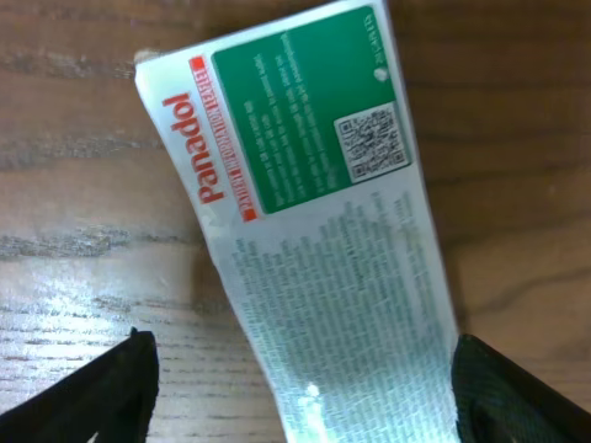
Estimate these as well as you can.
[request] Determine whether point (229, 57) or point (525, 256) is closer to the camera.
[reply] point (229, 57)
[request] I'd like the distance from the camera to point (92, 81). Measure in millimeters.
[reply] 98
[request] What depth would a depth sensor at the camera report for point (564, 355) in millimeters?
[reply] 126
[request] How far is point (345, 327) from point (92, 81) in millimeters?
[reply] 91
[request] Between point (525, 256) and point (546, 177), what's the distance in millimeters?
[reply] 24
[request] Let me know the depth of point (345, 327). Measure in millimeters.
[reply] 111
